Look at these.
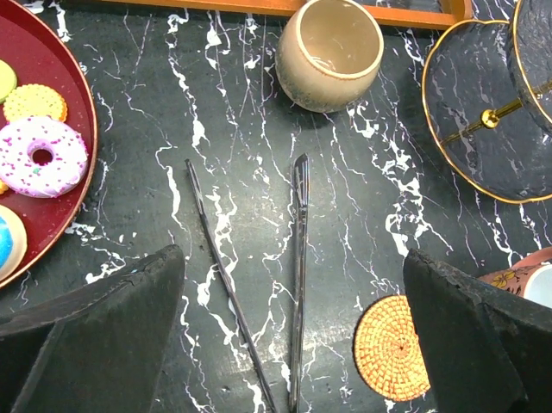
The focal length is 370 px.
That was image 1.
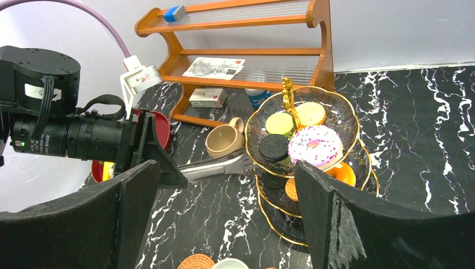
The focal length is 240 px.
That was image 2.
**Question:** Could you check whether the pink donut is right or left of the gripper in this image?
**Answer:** Right.

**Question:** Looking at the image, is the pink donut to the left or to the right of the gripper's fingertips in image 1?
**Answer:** Left.

